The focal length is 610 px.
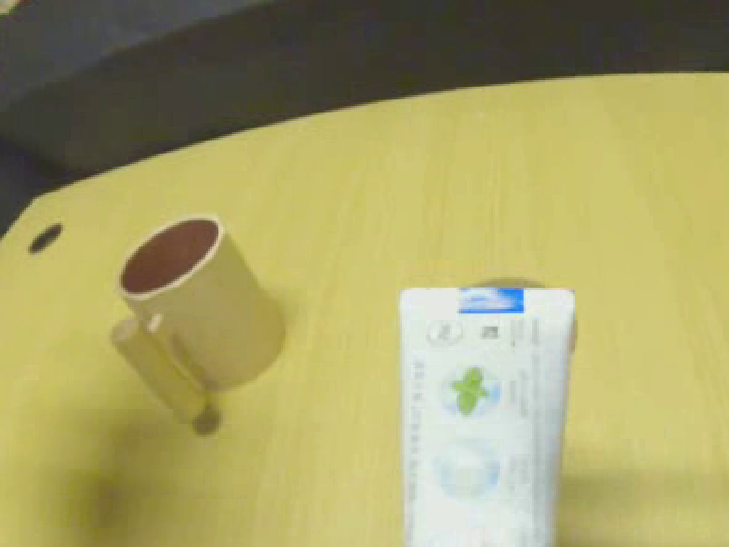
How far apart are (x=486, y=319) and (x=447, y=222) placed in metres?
0.320

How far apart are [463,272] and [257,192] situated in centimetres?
26.4

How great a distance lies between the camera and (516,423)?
105mm

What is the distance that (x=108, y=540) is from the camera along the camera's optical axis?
299 millimetres

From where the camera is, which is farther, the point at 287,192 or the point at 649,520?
the point at 287,192

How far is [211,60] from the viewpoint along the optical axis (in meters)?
0.685

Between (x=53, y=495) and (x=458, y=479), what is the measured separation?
34.8 cm

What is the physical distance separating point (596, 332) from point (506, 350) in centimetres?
21.5

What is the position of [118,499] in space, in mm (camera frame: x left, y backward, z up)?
(154, -321, -140)

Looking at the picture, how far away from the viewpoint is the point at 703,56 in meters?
0.590

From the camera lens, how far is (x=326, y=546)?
253mm

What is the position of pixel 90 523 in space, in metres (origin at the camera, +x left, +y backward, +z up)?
(0.175, -0.314, -0.154)

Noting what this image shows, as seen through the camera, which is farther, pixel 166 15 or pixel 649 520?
pixel 166 15

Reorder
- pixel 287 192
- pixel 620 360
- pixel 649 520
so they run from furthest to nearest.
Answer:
pixel 287 192
pixel 620 360
pixel 649 520

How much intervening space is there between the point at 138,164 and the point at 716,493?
0.766m

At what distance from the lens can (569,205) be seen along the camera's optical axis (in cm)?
39.7

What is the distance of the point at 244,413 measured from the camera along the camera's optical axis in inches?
13.33

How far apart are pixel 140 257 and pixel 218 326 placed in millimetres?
71

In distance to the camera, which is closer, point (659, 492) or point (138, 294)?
point (659, 492)

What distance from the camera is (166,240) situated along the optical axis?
361 mm

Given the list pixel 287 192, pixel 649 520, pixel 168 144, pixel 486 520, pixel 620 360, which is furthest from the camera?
pixel 168 144

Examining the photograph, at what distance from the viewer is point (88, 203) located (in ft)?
2.357

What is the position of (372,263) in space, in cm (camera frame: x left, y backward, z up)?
(-0.5, -41.1, 0.8)
